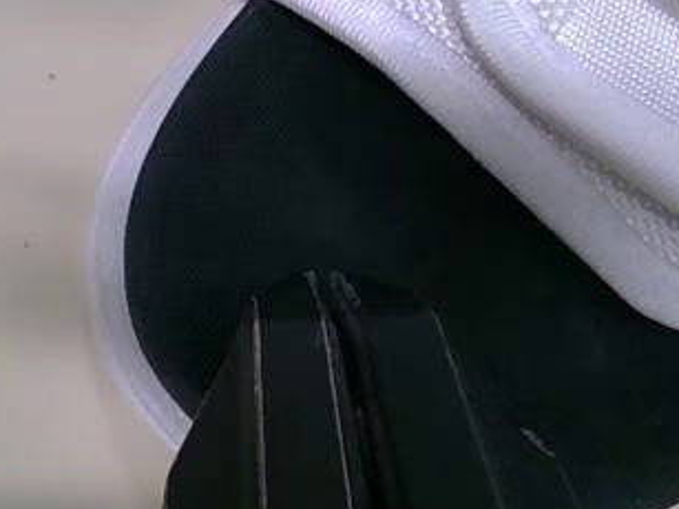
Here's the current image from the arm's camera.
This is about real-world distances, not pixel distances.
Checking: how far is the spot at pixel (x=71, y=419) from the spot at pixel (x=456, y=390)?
2.2 inches

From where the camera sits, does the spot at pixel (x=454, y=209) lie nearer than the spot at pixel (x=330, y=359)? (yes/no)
No

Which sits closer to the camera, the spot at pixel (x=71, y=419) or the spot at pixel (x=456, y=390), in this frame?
The spot at pixel (x=456, y=390)

